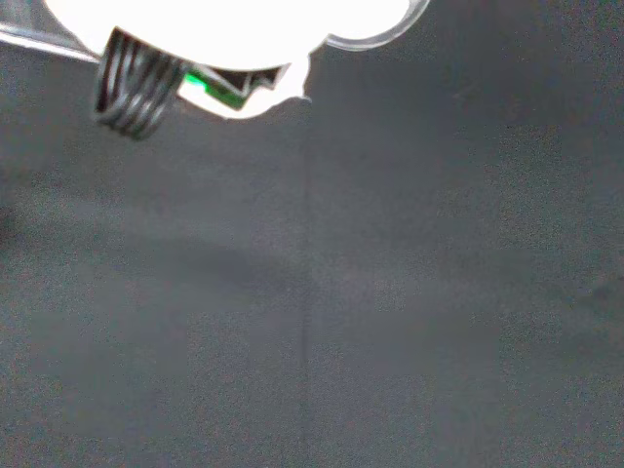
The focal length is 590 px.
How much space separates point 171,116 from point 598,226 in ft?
1.037

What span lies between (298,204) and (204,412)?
143 mm

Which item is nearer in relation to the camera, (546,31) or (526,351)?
(526,351)

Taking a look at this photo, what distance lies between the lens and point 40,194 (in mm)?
337

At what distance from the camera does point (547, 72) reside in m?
0.527

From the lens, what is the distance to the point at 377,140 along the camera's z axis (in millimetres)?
429

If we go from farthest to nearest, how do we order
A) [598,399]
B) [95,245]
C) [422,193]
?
[422,193]
[598,399]
[95,245]

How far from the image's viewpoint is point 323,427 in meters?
0.313

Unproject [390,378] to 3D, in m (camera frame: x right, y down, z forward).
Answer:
(0.043, 0.081, 0.337)

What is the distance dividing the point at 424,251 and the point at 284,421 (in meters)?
0.147

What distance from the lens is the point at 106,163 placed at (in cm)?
35.9

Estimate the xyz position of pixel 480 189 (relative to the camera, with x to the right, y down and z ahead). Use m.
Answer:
(0.119, -0.033, 0.432)

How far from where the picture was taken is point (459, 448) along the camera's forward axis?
1.075 ft

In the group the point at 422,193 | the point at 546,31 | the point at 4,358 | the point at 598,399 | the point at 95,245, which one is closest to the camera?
the point at 4,358

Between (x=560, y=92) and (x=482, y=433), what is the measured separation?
0.318 m

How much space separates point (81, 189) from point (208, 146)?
0.083m

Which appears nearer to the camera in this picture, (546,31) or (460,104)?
(460,104)

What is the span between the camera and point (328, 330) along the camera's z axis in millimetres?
342

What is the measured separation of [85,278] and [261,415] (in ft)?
0.389

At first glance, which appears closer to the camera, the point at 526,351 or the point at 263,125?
the point at 526,351

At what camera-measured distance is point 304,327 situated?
339 millimetres

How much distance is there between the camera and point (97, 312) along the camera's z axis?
1.022ft

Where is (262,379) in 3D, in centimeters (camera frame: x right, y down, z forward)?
(-2.8, 7.7, 31.7)
